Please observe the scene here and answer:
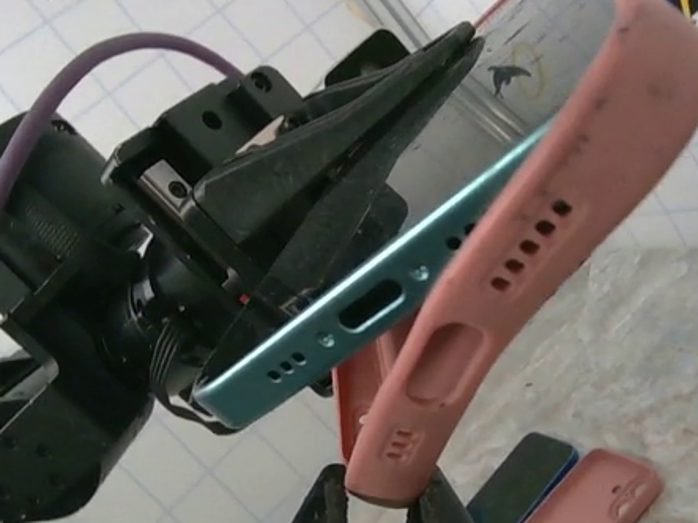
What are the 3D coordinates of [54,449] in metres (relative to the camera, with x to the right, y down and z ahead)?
(-0.115, 0.074, 0.242)

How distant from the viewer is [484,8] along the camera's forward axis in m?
0.65

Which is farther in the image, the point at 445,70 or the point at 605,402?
the point at 605,402

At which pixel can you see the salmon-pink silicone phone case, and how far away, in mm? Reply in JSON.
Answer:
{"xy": [568, 191], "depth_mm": 63}

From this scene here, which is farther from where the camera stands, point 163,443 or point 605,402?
point 163,443

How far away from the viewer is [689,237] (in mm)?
640

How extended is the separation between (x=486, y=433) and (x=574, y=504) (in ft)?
0.57

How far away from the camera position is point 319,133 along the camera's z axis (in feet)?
0.51

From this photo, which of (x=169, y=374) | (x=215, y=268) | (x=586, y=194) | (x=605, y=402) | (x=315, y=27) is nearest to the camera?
(x=586, y=194)

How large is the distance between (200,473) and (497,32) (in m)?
0.70

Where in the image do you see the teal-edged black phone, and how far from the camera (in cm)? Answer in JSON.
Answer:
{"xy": [364, 311], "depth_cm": 9.5}

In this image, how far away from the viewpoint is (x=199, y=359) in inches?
8.91

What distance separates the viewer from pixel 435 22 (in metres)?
0.74

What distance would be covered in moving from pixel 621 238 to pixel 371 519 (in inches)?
17.30

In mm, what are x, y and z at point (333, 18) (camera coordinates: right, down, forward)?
(-19, -302, 769)

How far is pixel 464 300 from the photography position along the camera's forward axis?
0.231 ft

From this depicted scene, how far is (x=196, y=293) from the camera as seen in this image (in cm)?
20.3

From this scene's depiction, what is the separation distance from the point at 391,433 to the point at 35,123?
19.8cm

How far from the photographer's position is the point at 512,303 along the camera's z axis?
0.07 meters
